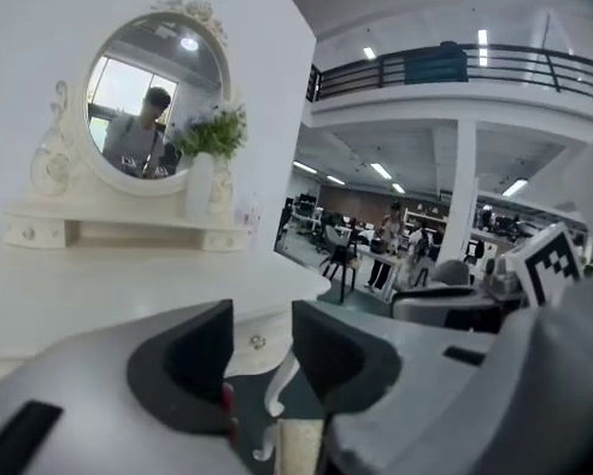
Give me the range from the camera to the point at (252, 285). 17.0 inches
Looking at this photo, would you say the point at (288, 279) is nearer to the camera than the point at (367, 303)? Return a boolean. True
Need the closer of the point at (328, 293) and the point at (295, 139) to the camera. The point at (295, 139)
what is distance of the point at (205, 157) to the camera 17.6 inches
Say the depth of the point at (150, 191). 16.5 inches
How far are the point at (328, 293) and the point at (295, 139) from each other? 72.9 inches
